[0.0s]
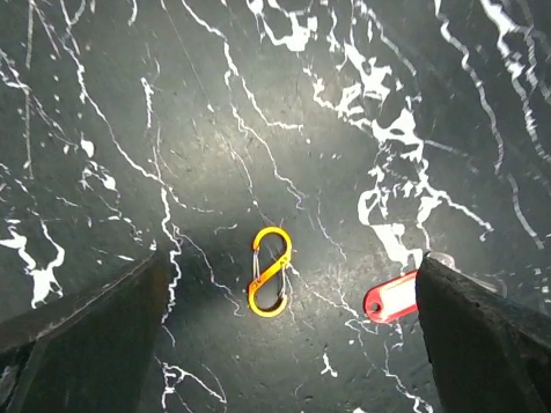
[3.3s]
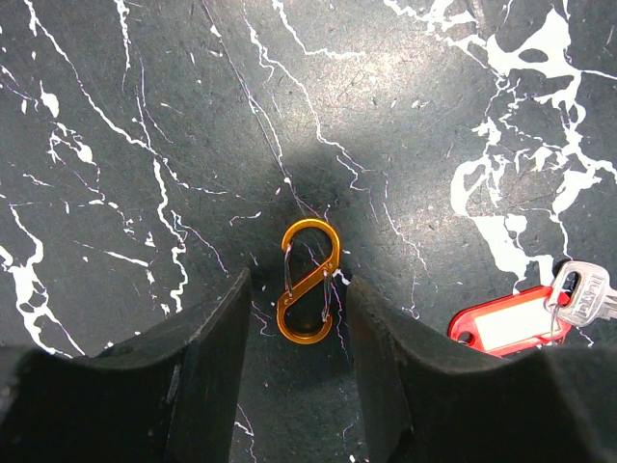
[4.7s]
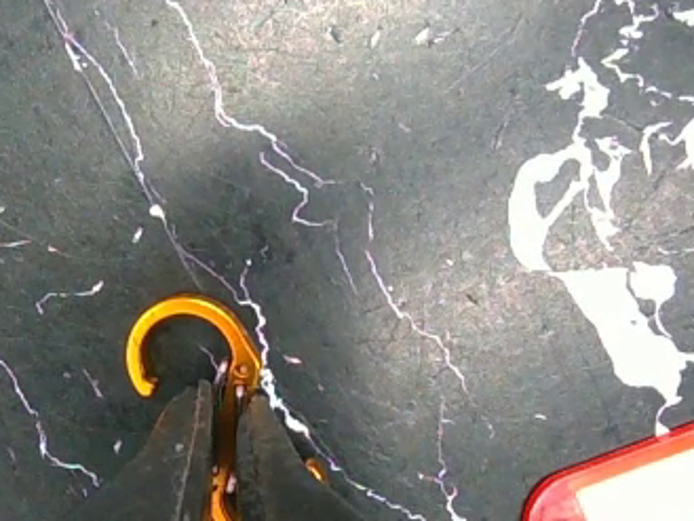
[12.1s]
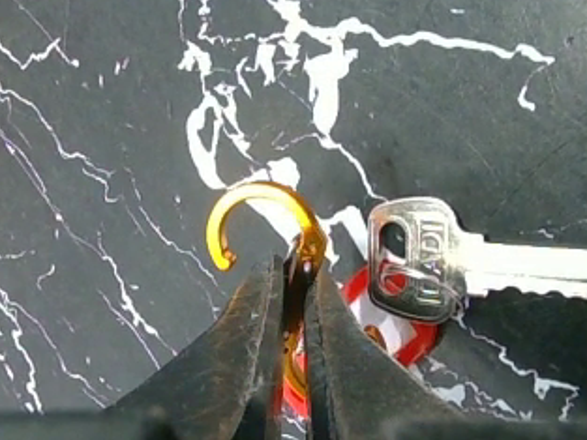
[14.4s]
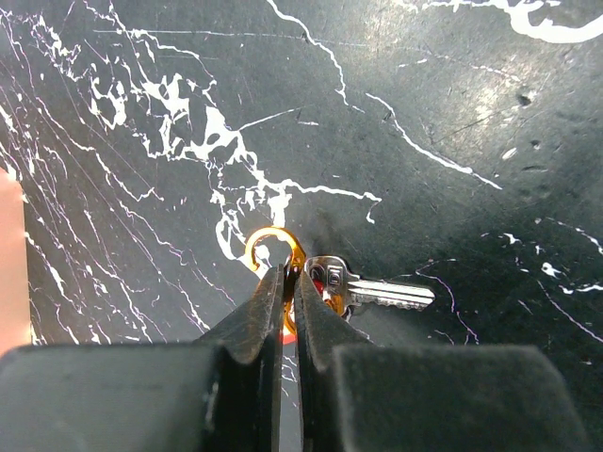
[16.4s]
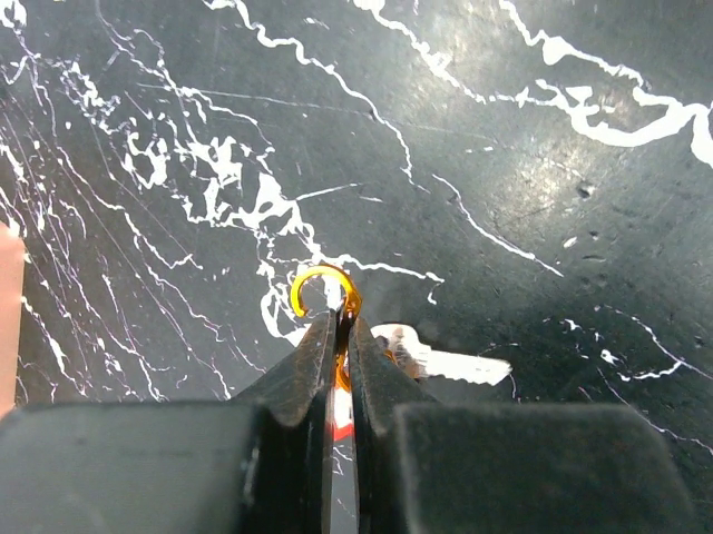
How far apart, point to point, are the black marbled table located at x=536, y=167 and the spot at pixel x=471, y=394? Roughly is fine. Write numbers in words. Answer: eight centimetres
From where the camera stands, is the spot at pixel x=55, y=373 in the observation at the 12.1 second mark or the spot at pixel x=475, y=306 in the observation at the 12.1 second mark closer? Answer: the spot at pixel x=475, y=306 in the observation at the 12.1 second mark
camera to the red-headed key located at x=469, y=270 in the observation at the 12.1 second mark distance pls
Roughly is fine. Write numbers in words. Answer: fourteen centimetres
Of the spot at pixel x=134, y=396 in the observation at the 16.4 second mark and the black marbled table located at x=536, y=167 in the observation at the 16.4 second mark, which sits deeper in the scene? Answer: the spot at pixel x=134, y=396 in the observation at the 16.4 second mark
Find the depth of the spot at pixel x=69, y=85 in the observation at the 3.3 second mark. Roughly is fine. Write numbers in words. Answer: fourteen centimetres
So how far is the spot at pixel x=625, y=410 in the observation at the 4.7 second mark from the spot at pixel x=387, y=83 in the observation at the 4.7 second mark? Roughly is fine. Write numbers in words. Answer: seven centimetres
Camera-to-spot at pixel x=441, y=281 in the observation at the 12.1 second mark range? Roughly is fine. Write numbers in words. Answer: fourteen centimetres
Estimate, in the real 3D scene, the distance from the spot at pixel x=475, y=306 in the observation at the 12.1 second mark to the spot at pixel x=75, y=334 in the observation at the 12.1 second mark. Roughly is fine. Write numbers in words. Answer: thirteen centimetres
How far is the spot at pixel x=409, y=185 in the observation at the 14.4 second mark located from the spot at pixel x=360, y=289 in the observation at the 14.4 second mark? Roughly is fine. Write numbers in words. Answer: four centimetres
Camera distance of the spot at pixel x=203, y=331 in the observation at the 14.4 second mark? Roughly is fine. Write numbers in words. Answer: twenty-one centimetres
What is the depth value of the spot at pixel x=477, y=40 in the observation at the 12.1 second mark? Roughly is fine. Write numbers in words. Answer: thirteen centimetres
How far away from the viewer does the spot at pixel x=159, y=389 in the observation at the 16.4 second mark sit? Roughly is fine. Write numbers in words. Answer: twenty-six centimetres
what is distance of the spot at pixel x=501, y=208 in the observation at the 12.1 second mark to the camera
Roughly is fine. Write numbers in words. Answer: fourteen centimetres
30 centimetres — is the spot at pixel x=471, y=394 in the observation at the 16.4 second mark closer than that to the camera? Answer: yes
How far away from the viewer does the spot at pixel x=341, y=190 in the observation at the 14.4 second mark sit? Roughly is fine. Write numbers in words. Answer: fourteen centimetres
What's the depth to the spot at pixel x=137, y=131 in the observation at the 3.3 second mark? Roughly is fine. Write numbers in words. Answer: fourteen centimetres
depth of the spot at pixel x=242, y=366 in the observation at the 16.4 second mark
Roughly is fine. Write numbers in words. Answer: twenty-two centimetres
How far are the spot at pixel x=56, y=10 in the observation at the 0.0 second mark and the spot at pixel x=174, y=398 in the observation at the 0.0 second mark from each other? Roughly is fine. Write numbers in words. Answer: twenty-two centimetres
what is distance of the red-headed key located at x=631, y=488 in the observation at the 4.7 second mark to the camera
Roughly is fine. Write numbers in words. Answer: sixteen centimetres
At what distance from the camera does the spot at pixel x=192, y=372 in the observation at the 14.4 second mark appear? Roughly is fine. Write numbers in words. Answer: three centimetres
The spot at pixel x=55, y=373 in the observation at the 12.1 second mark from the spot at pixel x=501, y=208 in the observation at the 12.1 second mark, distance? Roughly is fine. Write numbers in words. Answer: sixteen centimetres
